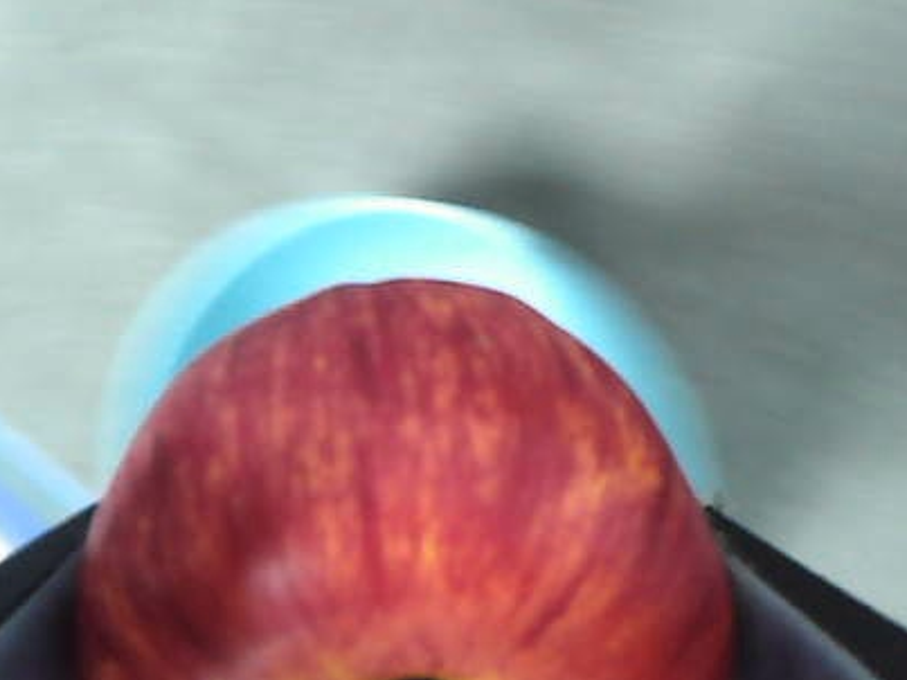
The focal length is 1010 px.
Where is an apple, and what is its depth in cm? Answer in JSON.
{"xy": [401, 550], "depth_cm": 8.6}
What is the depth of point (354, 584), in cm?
8.6
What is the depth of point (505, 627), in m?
0.088
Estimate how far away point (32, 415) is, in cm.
29.7
